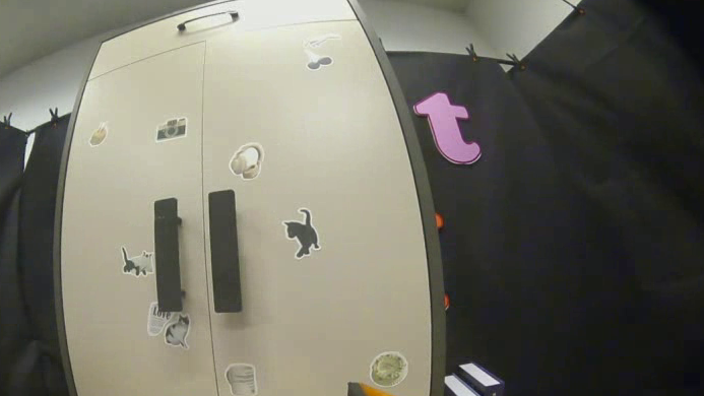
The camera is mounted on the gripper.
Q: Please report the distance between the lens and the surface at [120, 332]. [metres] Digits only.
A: 0.313
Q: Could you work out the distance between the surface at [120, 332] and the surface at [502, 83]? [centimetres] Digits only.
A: 138.6
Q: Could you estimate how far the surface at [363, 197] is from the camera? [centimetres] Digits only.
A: 38.7
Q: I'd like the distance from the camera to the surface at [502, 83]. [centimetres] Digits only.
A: 109.4
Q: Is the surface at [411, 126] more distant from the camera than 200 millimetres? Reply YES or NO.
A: YES
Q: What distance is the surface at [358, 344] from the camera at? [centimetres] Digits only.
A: 33.2
